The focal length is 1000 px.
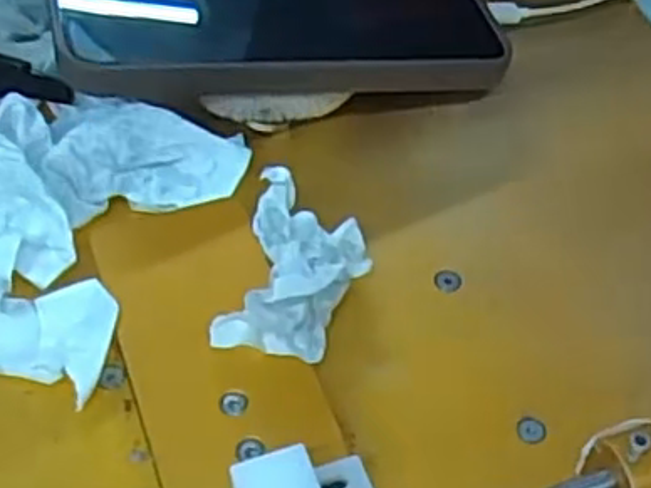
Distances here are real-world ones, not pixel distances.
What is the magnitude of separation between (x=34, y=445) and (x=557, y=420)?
15.1cm

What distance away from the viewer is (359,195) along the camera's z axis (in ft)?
1.13

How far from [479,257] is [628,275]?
5.1 cm

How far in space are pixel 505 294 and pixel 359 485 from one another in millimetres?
93

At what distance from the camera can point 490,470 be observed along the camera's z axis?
281 mm

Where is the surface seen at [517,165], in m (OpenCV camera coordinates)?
(0.071, -0.029, 0.365)

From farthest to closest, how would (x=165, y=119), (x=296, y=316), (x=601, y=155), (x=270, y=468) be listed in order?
1. (x=601, y=155)
2. (x=165, y=119)
3. (x=296, y=316)
4. (x=270, y=468)

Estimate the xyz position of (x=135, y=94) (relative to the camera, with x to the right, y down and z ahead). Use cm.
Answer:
(-6.2, -4.9, 33.7)

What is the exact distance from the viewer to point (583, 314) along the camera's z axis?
0.32m

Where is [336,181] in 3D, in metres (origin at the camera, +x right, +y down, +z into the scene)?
(0.004, -0.021, 0.349)

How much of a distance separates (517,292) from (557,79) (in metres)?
0.11

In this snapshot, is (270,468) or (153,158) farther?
(153,158)

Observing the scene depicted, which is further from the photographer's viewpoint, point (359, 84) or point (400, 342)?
point (359, 84)

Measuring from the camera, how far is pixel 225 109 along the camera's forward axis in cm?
35.3

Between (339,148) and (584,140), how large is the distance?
0.10 meters

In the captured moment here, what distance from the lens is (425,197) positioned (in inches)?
13.79

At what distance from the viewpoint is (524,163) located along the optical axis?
1.198ft

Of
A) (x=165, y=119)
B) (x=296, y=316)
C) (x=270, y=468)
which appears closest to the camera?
(x=270, y=468)

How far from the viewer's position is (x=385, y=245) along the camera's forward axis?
33.2 centimetres

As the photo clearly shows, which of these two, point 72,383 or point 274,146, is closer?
point 72,383

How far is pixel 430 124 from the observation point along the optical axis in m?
0.38

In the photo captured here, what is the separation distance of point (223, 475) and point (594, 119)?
20.9 centimetres

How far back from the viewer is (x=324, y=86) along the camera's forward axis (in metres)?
0.35
